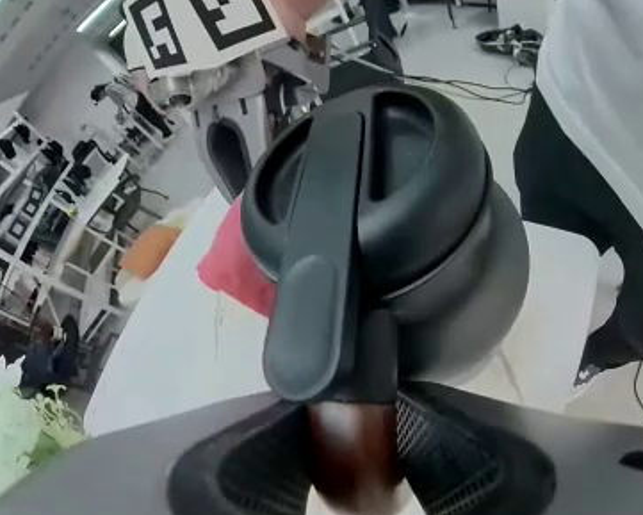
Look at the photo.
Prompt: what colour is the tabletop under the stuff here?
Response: white

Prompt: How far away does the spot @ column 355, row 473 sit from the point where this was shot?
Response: 77 millimeters

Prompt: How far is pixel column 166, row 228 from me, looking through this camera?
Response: 1775 millimeters

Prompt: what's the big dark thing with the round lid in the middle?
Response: a black kettle

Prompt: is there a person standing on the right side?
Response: yes, partly in view

